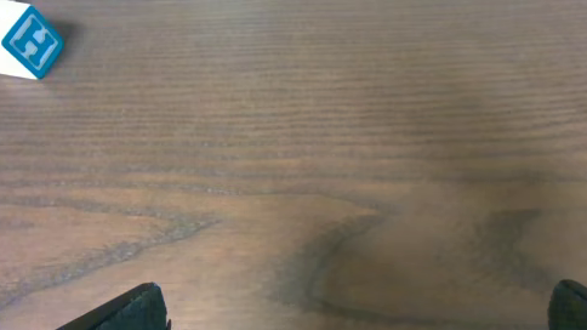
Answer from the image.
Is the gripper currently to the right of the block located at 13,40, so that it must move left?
Yes
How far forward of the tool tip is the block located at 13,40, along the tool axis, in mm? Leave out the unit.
140
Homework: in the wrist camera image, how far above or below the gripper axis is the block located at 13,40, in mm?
47 up
